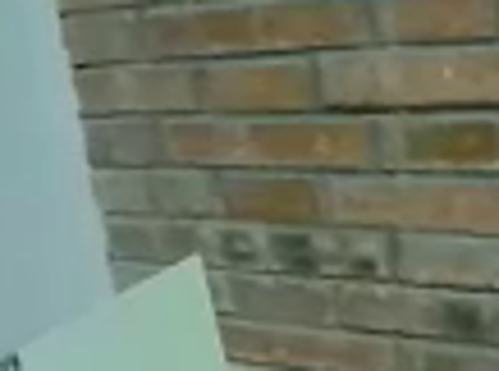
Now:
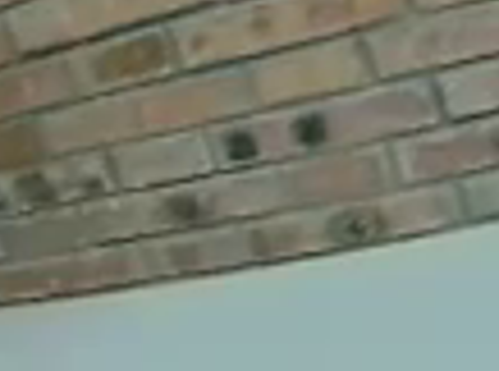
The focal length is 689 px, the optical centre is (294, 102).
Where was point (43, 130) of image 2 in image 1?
[325, 193]
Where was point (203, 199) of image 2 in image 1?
[488, 314]
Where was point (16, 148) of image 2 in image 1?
[286, 203]
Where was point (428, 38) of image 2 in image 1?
out of view
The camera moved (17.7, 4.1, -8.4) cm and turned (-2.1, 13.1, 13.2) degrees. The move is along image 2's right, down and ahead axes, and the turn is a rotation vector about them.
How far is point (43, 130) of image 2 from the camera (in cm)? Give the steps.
Match in image 1: (325, 193)
Lens distortion: too large to triangulate
Estimated depth ≈ 74.8 cm
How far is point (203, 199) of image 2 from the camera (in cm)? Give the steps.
Match in image 1: (488, 314)
Lens distortion: too large to triangulate
Estimated depth ≈ 75.3 cm
